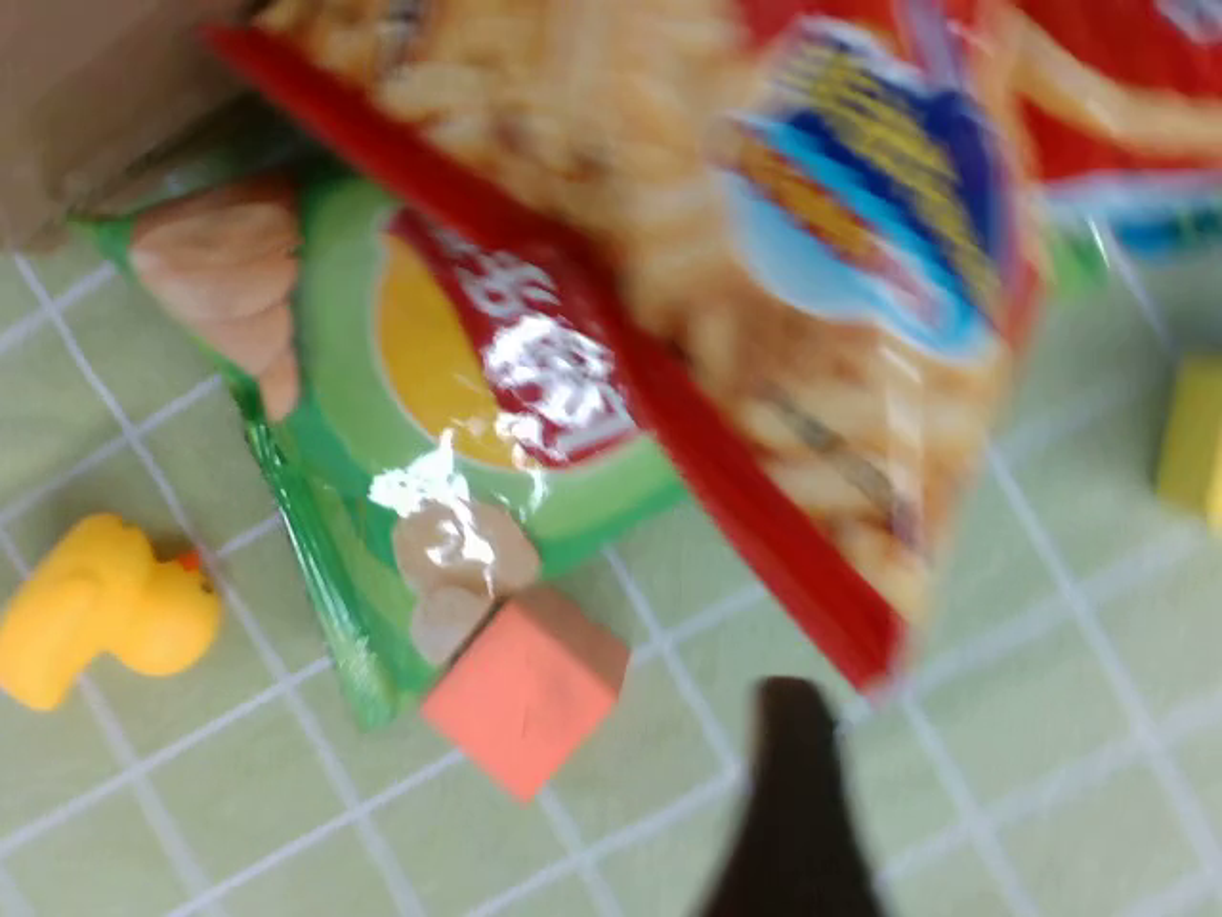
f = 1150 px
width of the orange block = 4.5cm.
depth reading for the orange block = 27.0cm.
